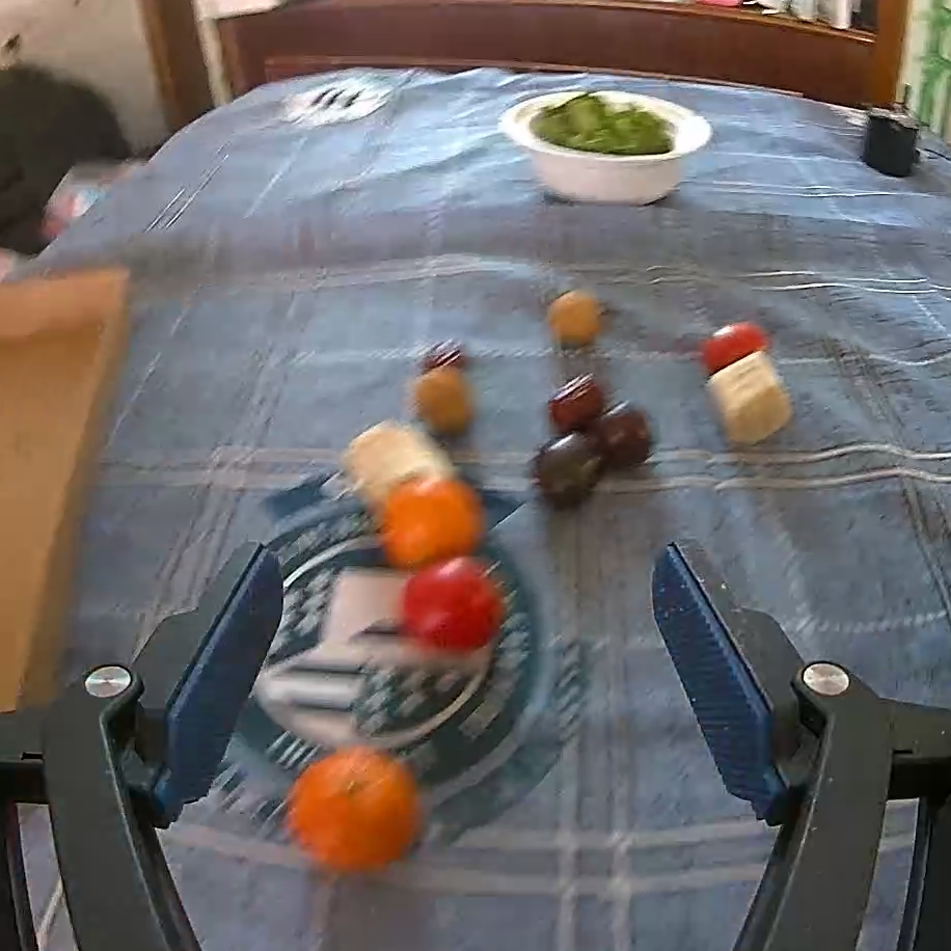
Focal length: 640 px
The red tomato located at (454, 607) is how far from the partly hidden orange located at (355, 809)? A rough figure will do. Straight line: 3 inches.
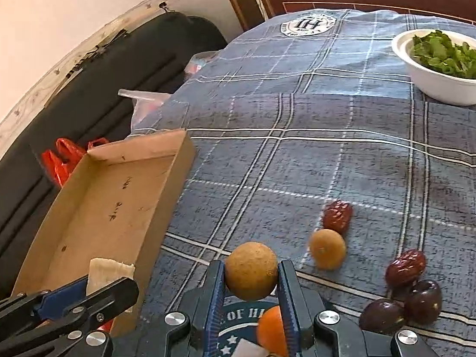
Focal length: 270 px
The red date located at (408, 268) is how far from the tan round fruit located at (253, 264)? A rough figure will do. Straight line: 4 inches.
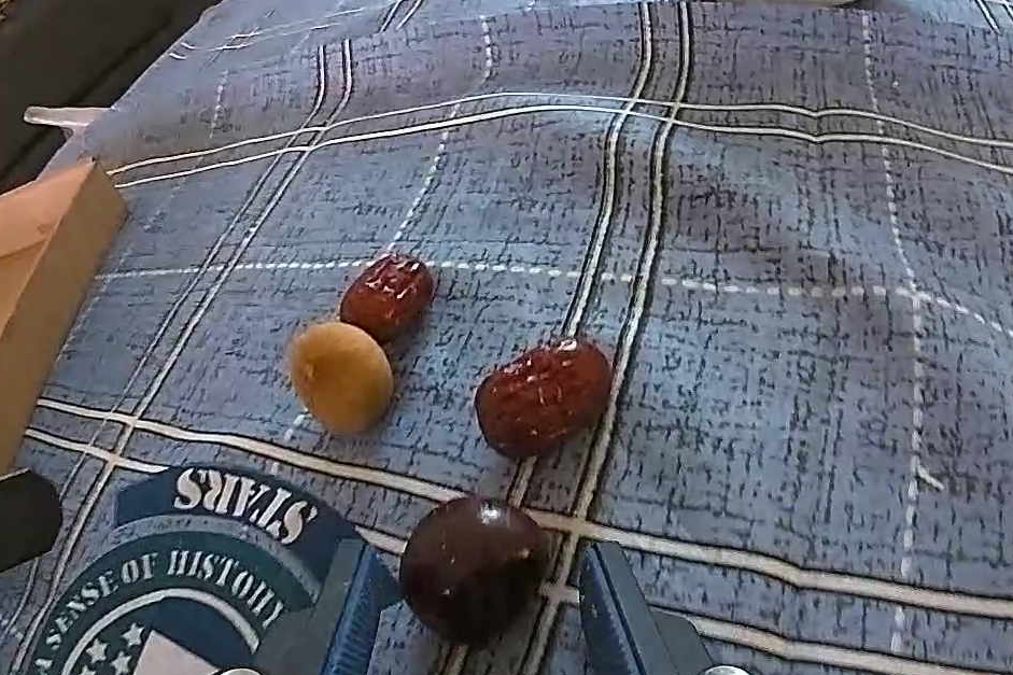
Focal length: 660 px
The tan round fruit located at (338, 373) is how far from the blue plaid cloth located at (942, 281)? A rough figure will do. Straight line: 6 inches.
